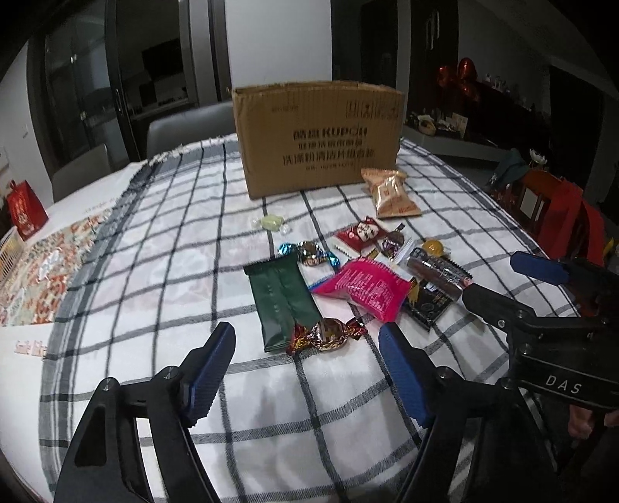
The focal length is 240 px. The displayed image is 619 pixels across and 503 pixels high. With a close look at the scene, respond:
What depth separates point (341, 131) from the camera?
0.274 meters

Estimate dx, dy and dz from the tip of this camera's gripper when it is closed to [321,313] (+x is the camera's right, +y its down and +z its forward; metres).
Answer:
(0.013, 0.006, 0.062)

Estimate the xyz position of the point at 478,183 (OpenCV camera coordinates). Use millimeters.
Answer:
(1787, -833, 1900)

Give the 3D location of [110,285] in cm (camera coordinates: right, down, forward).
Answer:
(-23.9, 2.7, 21.7)

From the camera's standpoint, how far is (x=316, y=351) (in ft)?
0.556

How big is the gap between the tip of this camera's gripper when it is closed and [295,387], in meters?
0.056

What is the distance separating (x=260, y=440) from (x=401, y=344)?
11.2 cm

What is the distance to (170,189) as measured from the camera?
37.5 centimetres

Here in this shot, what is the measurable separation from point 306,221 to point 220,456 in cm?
25.2

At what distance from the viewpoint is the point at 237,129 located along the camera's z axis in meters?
0.245

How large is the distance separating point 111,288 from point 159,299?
0.087 meters

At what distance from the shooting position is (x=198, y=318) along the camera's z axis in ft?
0.624

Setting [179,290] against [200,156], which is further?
[200,156]

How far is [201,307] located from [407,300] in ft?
0.592

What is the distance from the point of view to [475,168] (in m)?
2.170

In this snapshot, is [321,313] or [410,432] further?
[321,313]

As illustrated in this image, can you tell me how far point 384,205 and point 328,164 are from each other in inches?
3.81

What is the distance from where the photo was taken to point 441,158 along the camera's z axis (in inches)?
81.67

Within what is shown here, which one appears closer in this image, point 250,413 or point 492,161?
point 250,413

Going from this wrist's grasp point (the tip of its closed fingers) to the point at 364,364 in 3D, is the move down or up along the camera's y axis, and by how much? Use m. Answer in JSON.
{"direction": "down", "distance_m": 0.039}

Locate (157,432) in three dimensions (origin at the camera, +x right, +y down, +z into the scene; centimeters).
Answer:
(-4.3, 4.9, 4.5)

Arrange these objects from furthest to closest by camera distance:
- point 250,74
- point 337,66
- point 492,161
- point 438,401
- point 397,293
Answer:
point 337,66 → point 492,161 → point 250,74 → point 397,293 → point 438,401

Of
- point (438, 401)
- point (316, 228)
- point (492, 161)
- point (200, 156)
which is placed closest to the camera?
point (438, 401)

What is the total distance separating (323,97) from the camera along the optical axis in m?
0.234

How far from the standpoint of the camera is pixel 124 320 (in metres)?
0.185

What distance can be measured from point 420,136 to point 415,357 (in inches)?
94.54

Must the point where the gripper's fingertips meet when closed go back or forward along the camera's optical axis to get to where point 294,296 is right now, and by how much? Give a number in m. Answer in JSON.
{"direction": "forward", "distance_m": 0.063}
